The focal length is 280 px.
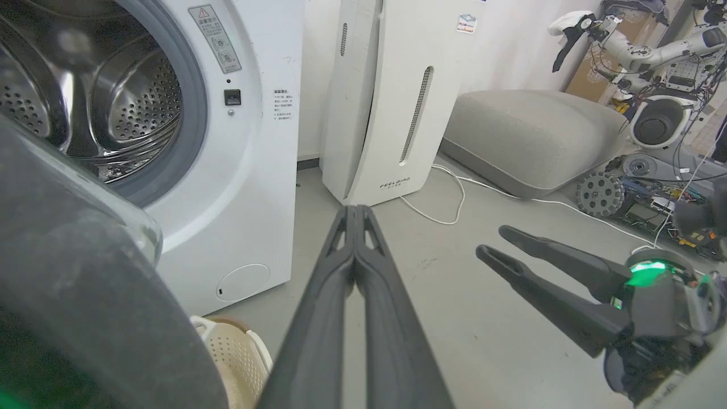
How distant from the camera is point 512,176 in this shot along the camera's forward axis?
4.074ft

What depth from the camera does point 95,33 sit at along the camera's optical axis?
20.01 inches

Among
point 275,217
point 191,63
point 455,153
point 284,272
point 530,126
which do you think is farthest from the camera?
point 455,153

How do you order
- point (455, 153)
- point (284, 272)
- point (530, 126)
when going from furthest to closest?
1. point (455, 153)
2. point (530, 126)
3. point (284, 272)

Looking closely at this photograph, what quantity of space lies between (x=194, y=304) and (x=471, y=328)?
0.660 m

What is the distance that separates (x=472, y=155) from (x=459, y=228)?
1.624 ft

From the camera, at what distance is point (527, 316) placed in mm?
773

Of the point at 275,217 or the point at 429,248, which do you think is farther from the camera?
the point at 429,248

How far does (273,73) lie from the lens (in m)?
0.383

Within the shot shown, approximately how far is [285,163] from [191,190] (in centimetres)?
15.1

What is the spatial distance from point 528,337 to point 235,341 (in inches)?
28.45

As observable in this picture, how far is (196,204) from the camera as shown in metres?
0.446

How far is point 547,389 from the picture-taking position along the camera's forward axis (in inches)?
24.31

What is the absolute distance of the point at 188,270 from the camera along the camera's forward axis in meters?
0.495

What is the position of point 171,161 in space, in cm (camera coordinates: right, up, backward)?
(-26.7, 5.4, -39.1)

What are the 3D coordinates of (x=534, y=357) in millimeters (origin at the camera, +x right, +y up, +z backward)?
(444, -401, -678)

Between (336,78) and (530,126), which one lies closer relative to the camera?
(336,78)

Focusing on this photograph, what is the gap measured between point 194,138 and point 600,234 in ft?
5.022

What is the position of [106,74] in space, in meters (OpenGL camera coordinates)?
(-0.528, 0.261, -0.556)

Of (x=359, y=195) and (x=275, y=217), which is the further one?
(x=359, y=195)

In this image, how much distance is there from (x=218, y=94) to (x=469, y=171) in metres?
1.324

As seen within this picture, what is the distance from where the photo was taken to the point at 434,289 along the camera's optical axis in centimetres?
79.8

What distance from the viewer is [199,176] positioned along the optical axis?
426mm
